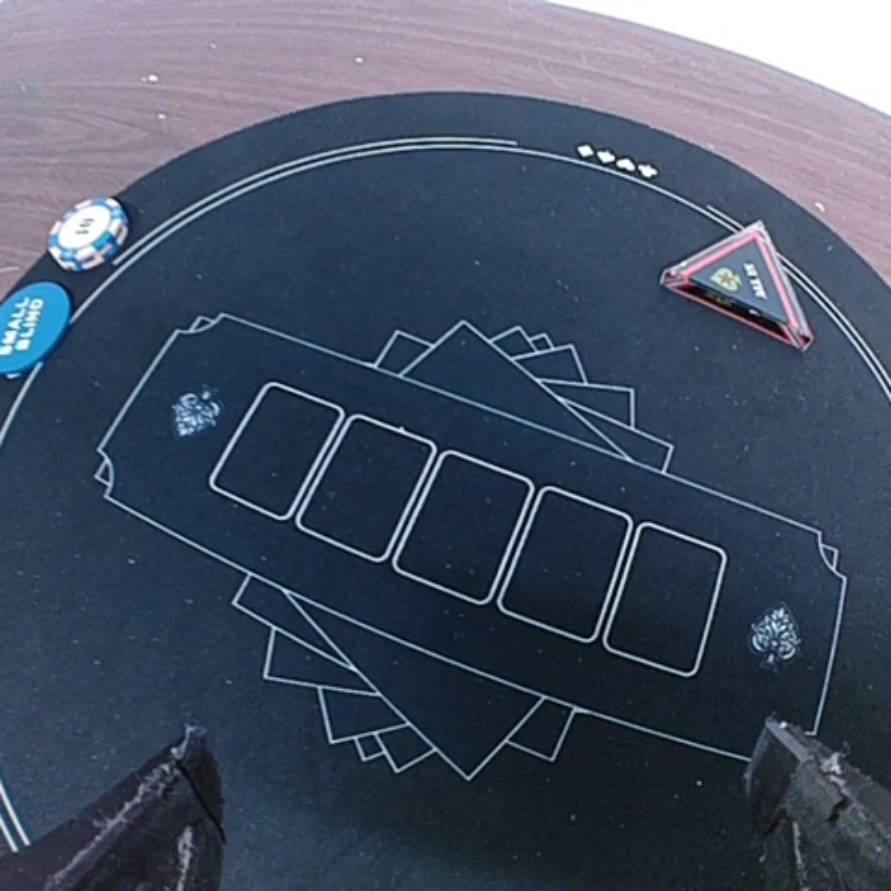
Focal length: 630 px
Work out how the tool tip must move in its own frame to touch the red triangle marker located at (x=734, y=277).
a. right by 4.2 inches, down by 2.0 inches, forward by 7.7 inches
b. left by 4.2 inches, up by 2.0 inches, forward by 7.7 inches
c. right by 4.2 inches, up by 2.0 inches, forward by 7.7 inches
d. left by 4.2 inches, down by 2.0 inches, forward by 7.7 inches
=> c.
